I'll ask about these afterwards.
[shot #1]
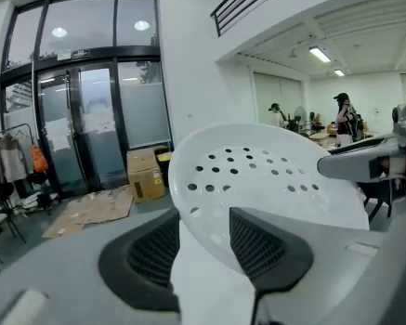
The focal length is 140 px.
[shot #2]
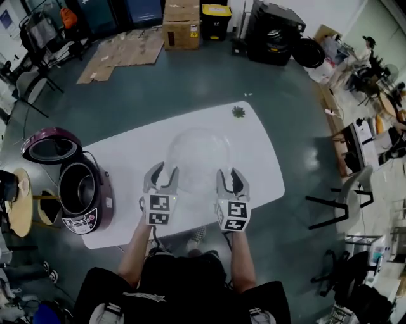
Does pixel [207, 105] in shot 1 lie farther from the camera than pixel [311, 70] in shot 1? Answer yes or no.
No.
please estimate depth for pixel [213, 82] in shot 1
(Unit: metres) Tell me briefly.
Somewhere near 2.74 metres.
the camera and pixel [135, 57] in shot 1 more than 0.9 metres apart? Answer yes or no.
Yes.
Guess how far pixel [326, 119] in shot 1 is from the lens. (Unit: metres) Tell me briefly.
4.65 metres or so.
